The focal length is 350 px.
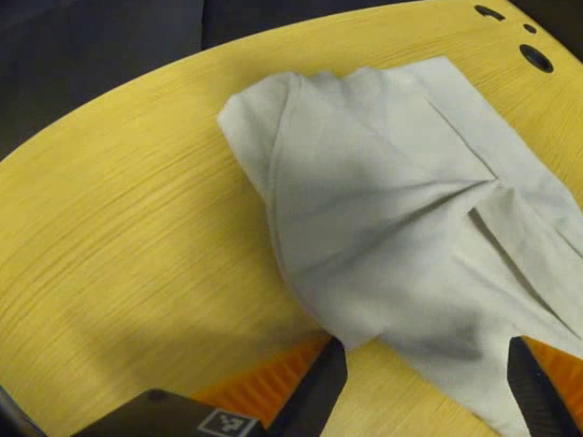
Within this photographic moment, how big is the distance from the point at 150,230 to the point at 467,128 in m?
0.22

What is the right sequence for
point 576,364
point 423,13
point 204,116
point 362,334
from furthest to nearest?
point 423,13
point 204,116
point 362,334
point 576,364

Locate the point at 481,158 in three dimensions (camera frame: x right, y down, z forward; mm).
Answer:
(130, -48, 208)

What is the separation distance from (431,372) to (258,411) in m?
0.10

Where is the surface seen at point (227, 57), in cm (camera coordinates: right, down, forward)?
(-5.8, -12.7, 22.7)

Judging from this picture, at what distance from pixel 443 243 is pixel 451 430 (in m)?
0.12

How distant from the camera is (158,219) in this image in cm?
17.1

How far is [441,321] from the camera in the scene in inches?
6.12

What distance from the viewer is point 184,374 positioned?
5.56 inches

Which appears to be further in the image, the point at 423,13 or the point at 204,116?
the point at 423,13

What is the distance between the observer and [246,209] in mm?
180

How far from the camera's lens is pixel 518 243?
174mm

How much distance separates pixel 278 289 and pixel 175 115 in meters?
0.13

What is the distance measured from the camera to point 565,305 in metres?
0.16

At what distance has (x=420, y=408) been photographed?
0.465 ft

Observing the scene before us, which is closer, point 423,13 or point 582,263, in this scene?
point 582,263

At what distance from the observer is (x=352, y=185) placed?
0.589ft

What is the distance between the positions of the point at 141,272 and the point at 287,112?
0.12 m

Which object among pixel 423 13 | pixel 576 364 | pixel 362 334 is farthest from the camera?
pixel 423 13

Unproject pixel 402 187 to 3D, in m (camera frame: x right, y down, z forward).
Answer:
(0.060, -0.019, 0.181)

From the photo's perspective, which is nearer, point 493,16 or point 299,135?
point 299,135

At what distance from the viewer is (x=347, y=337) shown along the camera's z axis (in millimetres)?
150

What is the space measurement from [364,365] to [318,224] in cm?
8.1
